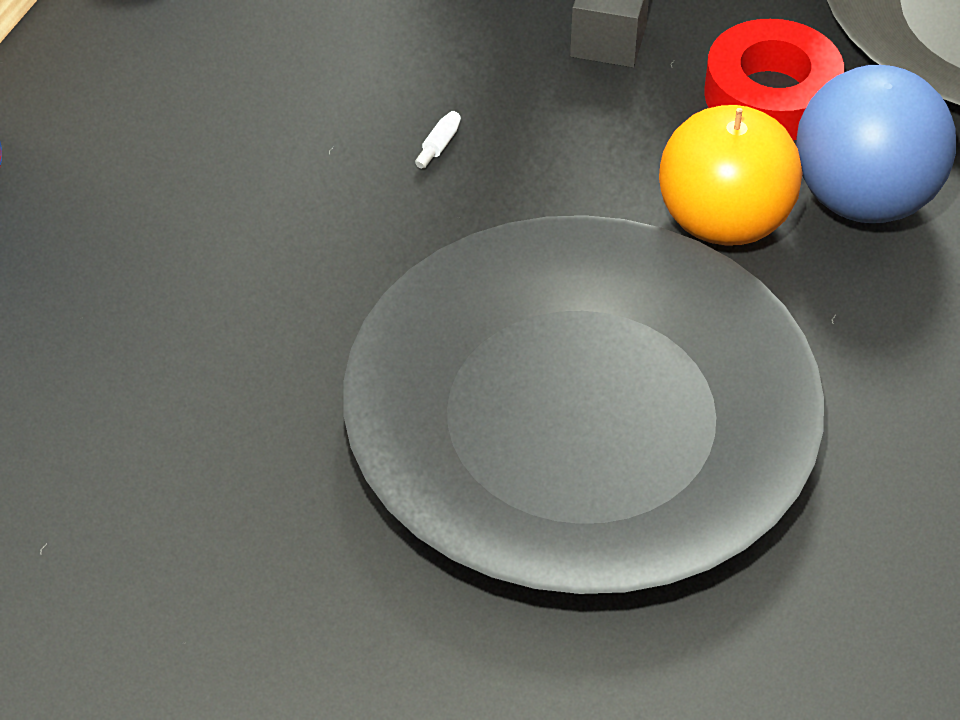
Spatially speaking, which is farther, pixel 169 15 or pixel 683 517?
pixel 169 15

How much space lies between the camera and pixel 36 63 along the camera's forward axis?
36.27 inches

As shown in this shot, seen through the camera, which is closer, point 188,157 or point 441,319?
point 441,319

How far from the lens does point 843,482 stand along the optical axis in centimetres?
77.0

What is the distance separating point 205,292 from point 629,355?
0.180m

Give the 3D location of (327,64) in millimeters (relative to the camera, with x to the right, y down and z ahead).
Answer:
(-71, -137, 921)

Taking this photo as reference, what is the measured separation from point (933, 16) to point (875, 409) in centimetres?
23.9

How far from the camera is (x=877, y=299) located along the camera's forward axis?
83.0 cm

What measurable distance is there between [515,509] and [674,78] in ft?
0.843

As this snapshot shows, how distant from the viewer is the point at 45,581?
2.430 ft

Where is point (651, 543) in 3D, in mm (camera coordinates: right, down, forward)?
(64, 68, 738)

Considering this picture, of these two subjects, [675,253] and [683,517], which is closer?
[683,517]

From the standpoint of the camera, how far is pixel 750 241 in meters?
0.833

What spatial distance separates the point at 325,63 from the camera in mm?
921

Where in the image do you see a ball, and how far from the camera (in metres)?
[876,144], 0.808 metres

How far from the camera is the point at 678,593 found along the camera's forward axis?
2.420 feet

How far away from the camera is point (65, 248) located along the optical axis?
2.780 feet

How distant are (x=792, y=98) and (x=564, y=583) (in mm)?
276
